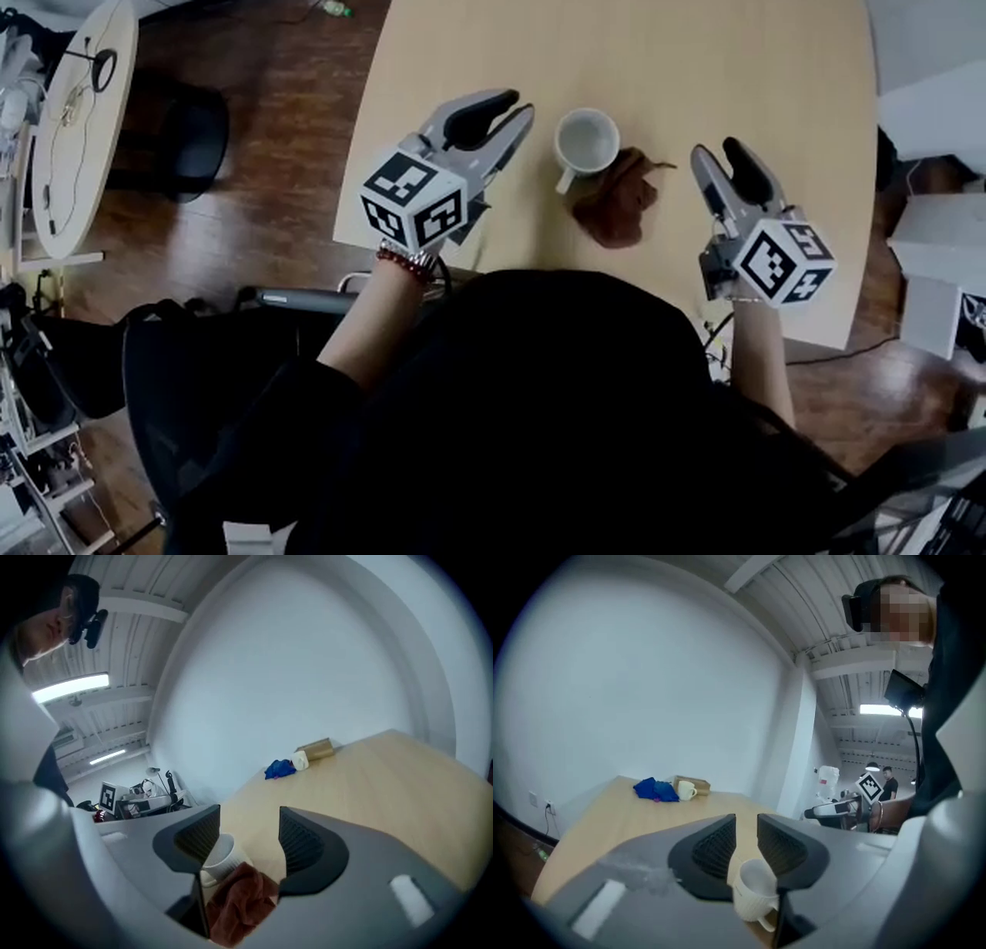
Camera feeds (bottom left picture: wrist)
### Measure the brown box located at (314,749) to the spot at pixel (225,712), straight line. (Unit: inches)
Approximately 32.4in

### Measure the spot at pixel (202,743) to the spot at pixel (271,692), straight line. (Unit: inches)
Approximately 42.4in

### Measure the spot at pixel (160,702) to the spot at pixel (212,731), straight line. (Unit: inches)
Approximately 64.3in

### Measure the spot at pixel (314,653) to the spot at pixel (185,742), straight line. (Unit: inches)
Approximately 73.6in

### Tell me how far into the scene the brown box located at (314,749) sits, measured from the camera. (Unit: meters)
Approximately 0.606m

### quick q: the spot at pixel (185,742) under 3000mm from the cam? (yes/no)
Yes

